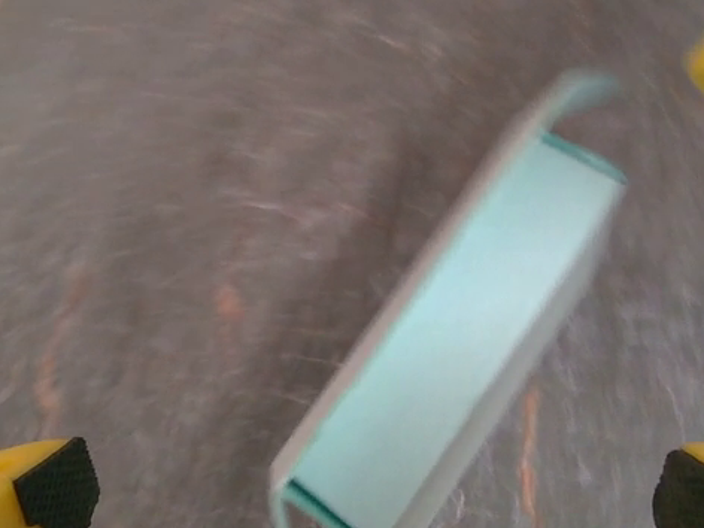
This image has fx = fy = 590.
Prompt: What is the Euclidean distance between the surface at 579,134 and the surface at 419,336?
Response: The straight-line distance between the surface at 579,134 and the surface at 419,336 is 0.195 meters.

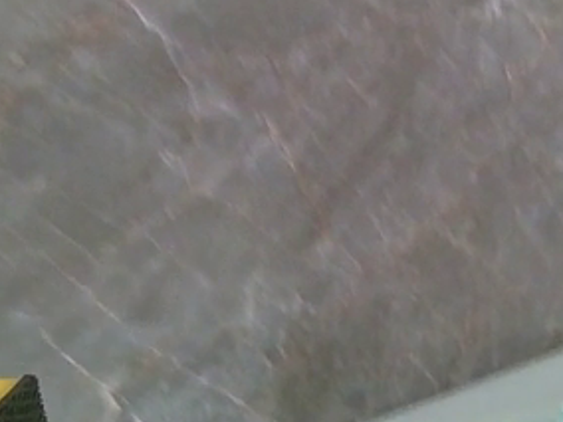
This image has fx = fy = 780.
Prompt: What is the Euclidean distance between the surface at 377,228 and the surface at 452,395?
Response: The straight-line distance between the surface at 377,228 and the surface at 452,395 is 0.053 meters.

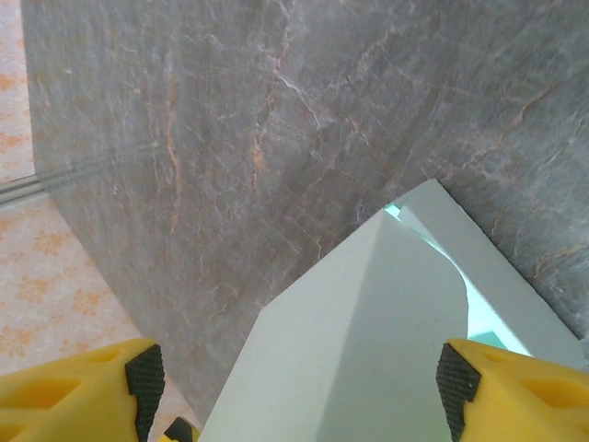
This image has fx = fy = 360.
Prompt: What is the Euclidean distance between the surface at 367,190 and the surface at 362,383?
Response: The straight-line distance between the surface at 367,190 and the surface at 362,383 is 0.123 meters.

